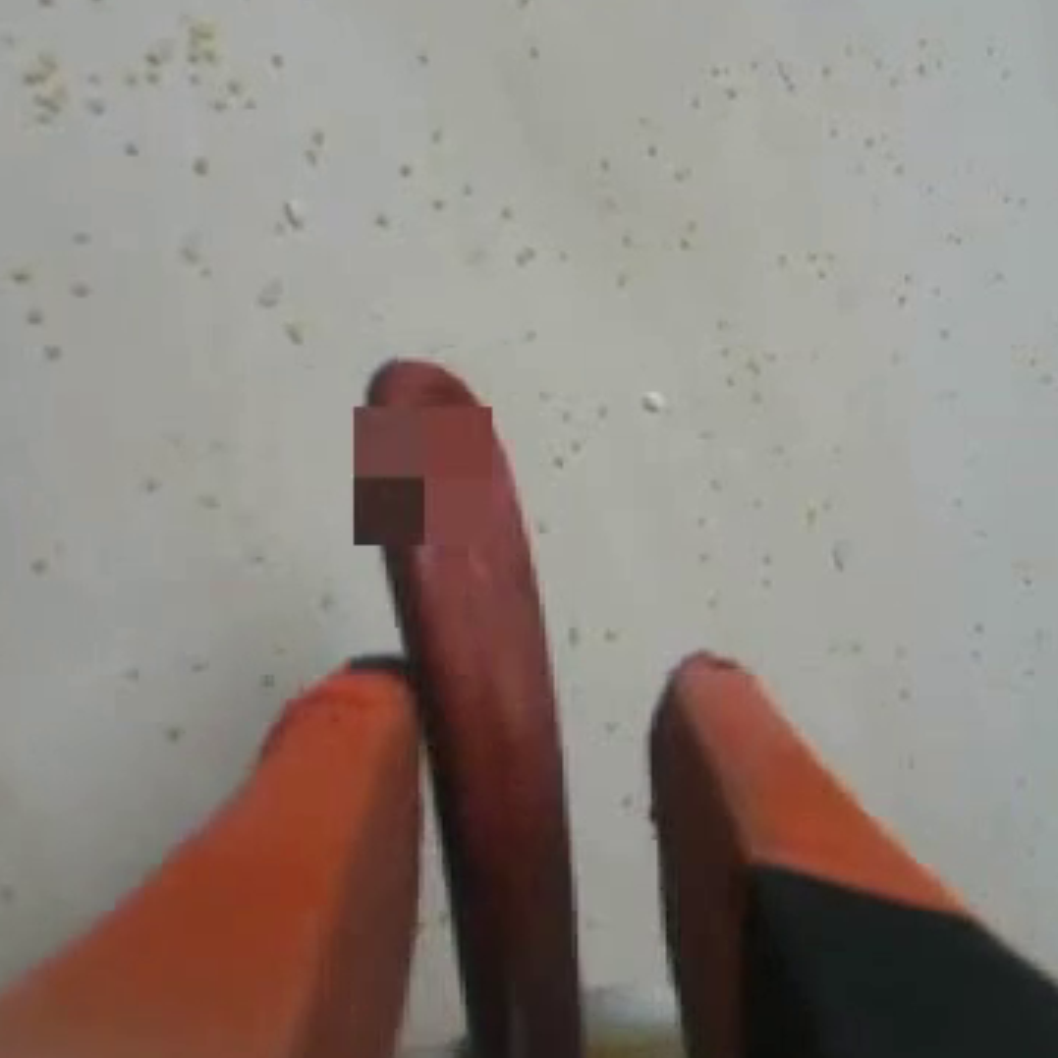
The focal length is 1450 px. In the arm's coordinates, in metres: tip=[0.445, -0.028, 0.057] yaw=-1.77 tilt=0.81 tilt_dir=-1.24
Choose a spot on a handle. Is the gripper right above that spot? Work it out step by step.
Handle: at (496, 826)
Going straight down, the gripper lands at: (510, 748)
Error right in the picture ≈ -0.001 m
Error up in the picture ≈ -0.006 m
Picture right, in the arm's axes = (cos(yaw), sin(yaw)) = (cos(-1.77), sin(-1.77)) = (-0.198, -0.980)
Picture up, in the arm's axes = (-sin(yaw), cos(yaw)) = (0.980, -0.198)
Move = error right * picture right + error up * picture up = -0.001 * (-0.198, -0.980) + (-0.006) * (0.980, -0.198) = (-0.006, 0.002) m
New position = tip + move = (0.445, -0.028) + (-0.006, 0.002) = (0.439, -0.026) m
Length of the move = sqrt((-0.006)^2 + 0.002^2) = 0.006 m
Lined up (within 0.02 m)? 0.006 < 0.02, so yes
